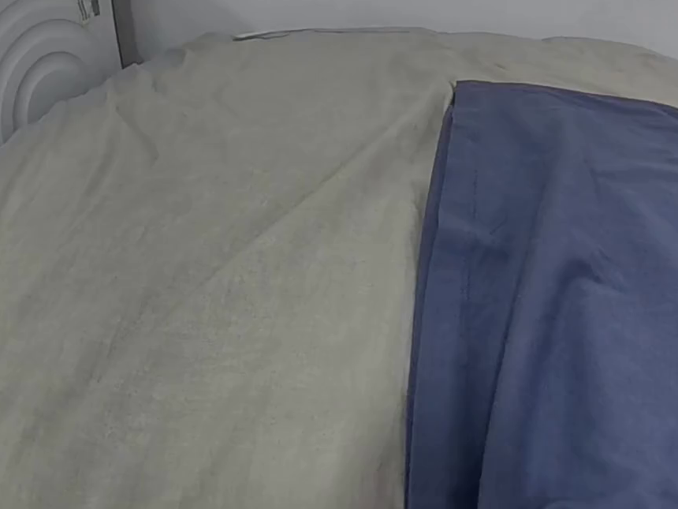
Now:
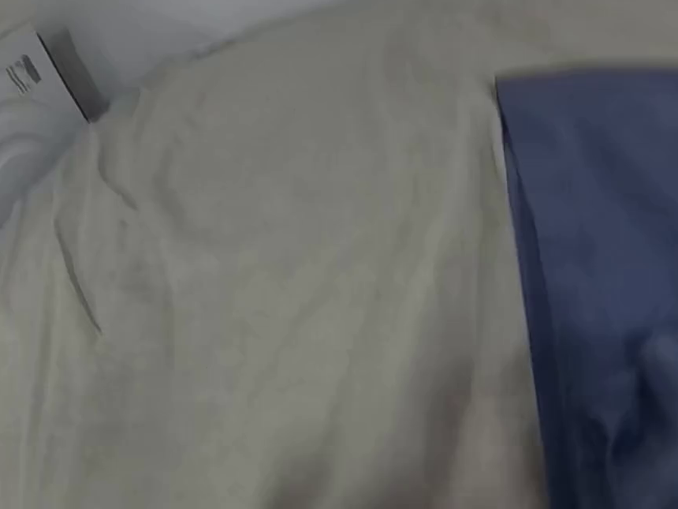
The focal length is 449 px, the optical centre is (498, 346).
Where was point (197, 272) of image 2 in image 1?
[255, 127]
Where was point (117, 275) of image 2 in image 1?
[188, 127]
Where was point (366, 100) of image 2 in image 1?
[375, 79]
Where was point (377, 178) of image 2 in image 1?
[374, 106]
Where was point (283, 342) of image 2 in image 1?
[309, 148]
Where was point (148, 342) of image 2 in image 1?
[216, 148]
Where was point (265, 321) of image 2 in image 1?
[300, 142]
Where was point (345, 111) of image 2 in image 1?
[360, 81]
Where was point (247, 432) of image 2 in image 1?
[281, 170]
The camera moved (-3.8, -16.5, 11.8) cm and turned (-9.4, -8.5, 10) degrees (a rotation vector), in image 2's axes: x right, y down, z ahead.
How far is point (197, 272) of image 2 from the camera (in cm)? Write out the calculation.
Same point in image 1: (255, 127)
Lens distortion: too large to triangulate
Depth: about 19.7 cm
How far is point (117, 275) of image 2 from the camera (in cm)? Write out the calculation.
Same point in image 1: (188, 127)
Lens distortion: too large to triangulate
Depth: about 21.6 cm
